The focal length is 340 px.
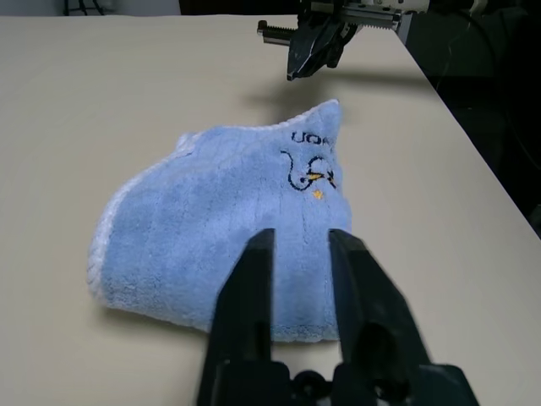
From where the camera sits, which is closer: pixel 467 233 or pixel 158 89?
pixel 467 233

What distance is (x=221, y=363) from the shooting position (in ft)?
0.212

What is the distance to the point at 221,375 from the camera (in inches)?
2.40

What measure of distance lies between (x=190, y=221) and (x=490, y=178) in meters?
0.244

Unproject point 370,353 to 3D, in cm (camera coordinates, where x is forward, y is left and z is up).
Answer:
(7.6, -2.3, -3.4)

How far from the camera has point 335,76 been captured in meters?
0.439

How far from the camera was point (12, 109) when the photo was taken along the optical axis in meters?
0.386

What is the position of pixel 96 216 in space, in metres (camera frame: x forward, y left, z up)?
(0.247, 0.129, -0.009)

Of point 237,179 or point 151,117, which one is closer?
point 237,179

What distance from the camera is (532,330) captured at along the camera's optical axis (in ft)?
0.580

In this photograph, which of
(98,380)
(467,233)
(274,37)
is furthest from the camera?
(274,37)

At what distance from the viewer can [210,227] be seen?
0.176 metres

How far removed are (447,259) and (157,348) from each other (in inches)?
7.13

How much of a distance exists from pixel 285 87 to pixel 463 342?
33.5 centimetres

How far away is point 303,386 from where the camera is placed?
63 millimetres

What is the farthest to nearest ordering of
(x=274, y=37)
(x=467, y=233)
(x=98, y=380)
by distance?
(x=274, y=37)
(x=467, y=233)
(x=98, y=380)

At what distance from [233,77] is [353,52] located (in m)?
0.196

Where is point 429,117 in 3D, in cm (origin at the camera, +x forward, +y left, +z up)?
(35.1, -16.9, 9.3)

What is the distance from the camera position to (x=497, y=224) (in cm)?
23.5

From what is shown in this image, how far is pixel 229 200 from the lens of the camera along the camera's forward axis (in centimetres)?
18.4

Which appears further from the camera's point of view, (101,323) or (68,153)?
(68,153)

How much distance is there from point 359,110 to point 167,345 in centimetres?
30.4

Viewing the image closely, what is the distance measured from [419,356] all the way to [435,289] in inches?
5.82
